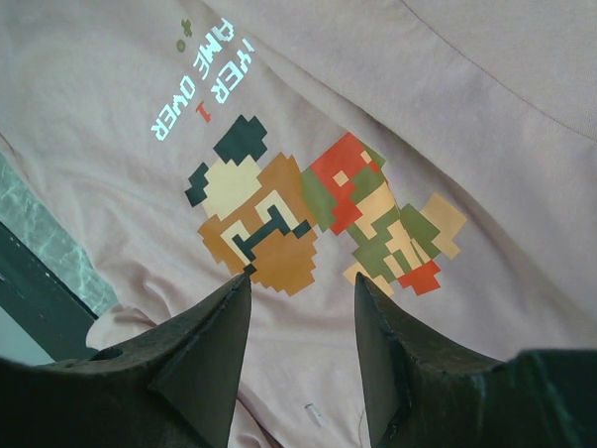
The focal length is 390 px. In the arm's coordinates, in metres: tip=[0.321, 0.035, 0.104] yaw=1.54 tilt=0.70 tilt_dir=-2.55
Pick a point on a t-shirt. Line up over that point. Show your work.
T-shirt: pixel (299, 146)
Going straight down, the gripper lands at: (376, 223)
Offset right in the picture ≈ -0.050 m
Offset up in the picture ≈ 0.041 m
Picture right, in the arm's axes = (cos(yaw), sin(yaw)) = (cos(1.54), sin(1.54)) = (0.031, 1.000)
Picture up, in the arm's axes = (-sin(yaw), cos(yaw)) = (-1.000, 0.031)
Move = offset right × picture right + offset up × picture up = -0.050 × (0.031, 1.000) + 0.041 × (-1.000, 0.031) = (-0.043, -0.049) m
Goal = tip + move = (0.321, 0.035) + (-0.043, -0.049) = (0.278, -0.014) m
Distance to move = √((-0.043)² + (-0.049)²) = 0.065 m
Lined up already (within 0.02 m)? 0.065 ≥ 0.02, so no
